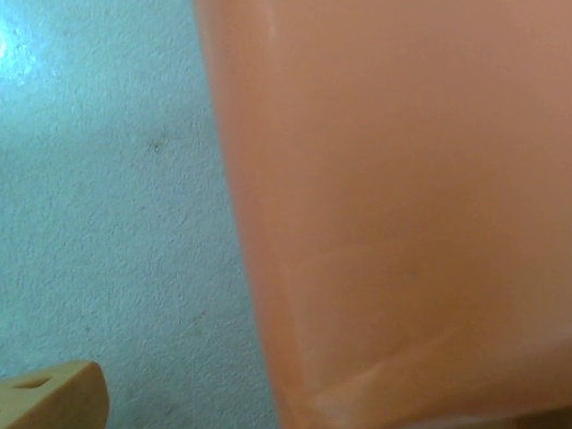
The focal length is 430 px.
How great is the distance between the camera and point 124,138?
114 mm

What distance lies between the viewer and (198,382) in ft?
0.331

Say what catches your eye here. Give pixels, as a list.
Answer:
- paper (425, 178)

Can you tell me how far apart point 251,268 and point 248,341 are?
0.017 meters

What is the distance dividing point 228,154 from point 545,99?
84mm

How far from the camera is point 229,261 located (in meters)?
0.106

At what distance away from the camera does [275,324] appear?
0.103 metres

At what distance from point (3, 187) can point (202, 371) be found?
7.1 cm

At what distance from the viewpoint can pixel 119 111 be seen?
0.378 feet

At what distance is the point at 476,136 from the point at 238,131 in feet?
0.200

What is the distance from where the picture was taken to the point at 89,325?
4.14 inches

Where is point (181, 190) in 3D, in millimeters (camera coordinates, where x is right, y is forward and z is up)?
(-27, 110, 6)

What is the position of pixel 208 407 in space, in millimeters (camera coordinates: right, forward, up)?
(-18, 100, -45)

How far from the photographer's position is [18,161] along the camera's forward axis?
114 millimetres

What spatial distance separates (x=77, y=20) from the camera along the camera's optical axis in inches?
4.77
